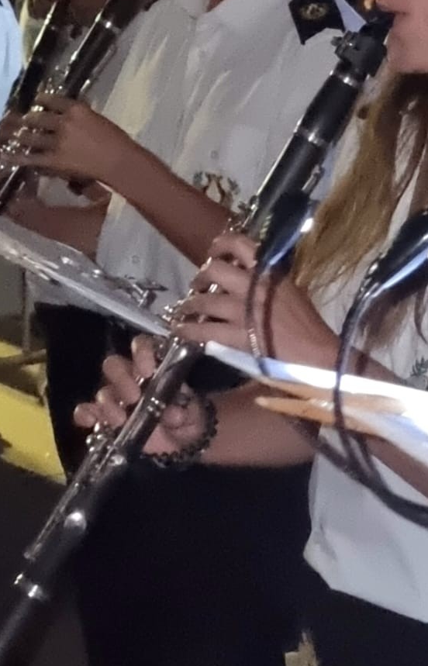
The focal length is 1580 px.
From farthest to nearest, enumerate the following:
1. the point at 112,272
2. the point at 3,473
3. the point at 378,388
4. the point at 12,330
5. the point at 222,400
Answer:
the point at 12,330 > the point at 3,473 > the point at 112,272 > the point at 222,400 > the point at 378,388

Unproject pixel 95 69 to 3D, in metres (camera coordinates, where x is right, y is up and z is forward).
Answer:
(-0.22, 0.49, 2.90)

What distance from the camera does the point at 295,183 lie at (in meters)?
1.78

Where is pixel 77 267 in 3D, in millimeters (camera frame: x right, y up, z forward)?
(-143, 68, 1656)

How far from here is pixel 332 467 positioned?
168cm

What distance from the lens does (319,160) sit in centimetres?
180

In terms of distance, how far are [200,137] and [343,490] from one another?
84 centimetres

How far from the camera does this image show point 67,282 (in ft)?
5.11

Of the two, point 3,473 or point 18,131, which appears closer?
point 18,131

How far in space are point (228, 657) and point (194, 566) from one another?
14cm

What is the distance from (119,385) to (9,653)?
0.43 meters

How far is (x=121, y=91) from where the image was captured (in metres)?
2.78

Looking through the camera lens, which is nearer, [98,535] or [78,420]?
[78,420]

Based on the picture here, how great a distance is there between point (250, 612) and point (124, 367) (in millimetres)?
564

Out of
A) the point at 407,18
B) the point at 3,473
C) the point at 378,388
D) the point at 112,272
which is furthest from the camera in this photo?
the point at 3,473

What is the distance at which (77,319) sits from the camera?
297cm

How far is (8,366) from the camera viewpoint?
6129 millimetres

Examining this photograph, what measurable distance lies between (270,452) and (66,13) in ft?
5.42

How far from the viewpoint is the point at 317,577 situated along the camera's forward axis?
1.74 m

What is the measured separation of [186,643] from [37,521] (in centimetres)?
233

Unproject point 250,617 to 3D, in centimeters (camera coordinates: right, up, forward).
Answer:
(5, -41, 232)

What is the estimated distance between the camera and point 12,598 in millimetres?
2142
